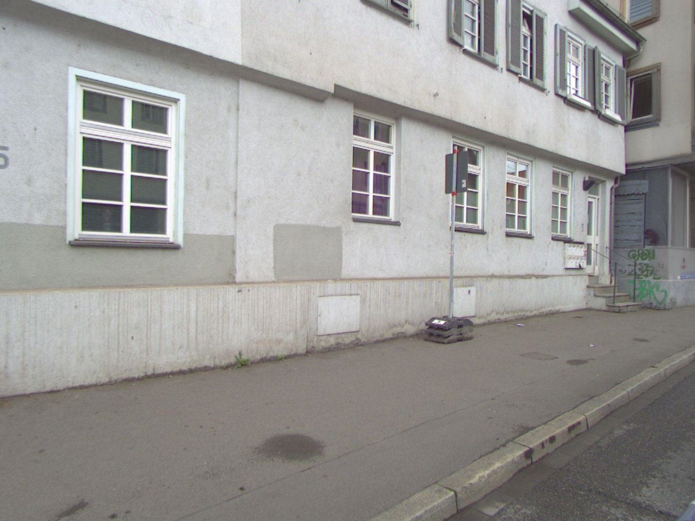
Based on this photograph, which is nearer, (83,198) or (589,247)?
(83,198)

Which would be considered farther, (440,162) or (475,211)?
(475,211)

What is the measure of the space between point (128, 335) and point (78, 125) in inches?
83.1

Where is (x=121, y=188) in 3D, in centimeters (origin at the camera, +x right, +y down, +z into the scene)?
(-242, -74, 511)

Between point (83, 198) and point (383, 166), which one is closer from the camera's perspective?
point (83, 198)

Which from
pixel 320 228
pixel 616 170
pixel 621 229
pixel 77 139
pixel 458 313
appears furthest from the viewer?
pixel 621 229

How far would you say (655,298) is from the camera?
1415 cm

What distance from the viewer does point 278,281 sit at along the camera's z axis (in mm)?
6305

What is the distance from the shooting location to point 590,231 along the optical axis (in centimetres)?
1345

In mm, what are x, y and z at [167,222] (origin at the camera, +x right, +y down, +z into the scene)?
(-2023, -413, 5372)

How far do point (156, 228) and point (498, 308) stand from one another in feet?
23.0

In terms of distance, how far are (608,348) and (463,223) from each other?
3185 millimetres

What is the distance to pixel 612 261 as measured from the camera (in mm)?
14132

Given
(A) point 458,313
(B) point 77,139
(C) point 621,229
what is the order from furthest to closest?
1. (C) point 621,229
2. (A) point 458,313
3. (B) point 77,139

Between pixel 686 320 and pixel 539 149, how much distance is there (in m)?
4.69

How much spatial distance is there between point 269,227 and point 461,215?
14.3ft

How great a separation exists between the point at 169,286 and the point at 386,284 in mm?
3522

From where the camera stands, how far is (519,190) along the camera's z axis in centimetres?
1093

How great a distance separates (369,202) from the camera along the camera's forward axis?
7788 mm

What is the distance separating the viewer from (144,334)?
501 centimetres

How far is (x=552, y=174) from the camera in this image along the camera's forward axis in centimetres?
1166

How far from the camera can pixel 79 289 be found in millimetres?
4604

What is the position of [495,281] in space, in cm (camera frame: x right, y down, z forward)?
(289, 40, 990)
